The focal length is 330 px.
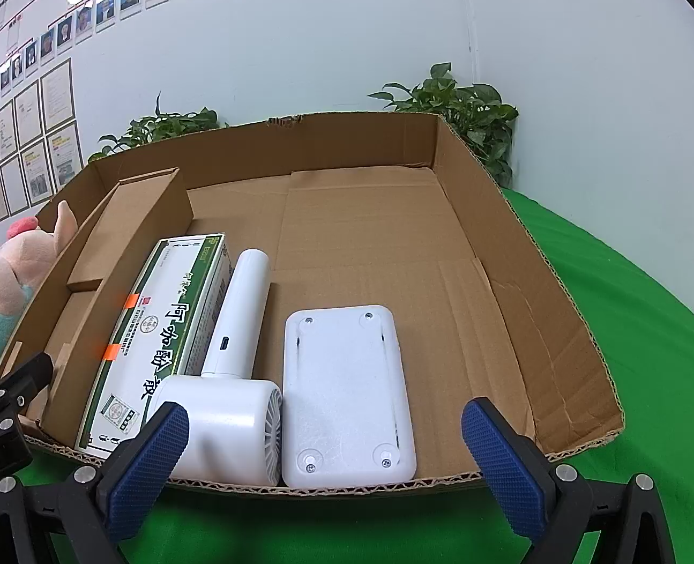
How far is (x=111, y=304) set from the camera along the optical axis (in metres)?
0.18

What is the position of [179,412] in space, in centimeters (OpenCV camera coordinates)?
(-5.6, 4.4, 9.4)

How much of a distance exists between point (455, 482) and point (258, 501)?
104 mm

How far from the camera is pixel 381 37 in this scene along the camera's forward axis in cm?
94.8

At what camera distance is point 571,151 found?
570 mm

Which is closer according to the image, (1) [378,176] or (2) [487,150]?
(1) [378,176]

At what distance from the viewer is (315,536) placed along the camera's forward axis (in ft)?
0.42

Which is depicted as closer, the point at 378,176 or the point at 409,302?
the point at 409,302

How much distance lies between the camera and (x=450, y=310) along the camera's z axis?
9.07 inches

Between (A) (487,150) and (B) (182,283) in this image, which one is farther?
(A) (487,150)

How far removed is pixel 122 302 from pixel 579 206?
2.600ft

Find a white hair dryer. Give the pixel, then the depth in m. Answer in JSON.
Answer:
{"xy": [232, 363], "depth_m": 0.163}

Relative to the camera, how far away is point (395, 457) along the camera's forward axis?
138 millimetres

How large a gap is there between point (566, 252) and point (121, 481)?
545mm

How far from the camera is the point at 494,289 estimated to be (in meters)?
0.24

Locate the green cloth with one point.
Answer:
[644,363]

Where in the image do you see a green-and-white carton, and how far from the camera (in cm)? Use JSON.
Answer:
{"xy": [163, 331], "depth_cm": 17.8}

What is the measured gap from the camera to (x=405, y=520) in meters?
0.13

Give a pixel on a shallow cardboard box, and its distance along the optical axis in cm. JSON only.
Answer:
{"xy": [510, 277], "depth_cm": 21.5}

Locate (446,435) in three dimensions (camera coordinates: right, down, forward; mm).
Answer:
(58, 86, 167)

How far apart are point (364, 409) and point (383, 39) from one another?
124.1cm

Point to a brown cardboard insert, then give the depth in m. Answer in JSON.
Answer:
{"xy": [120, 235], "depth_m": 0.231}

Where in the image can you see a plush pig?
(10, 283)
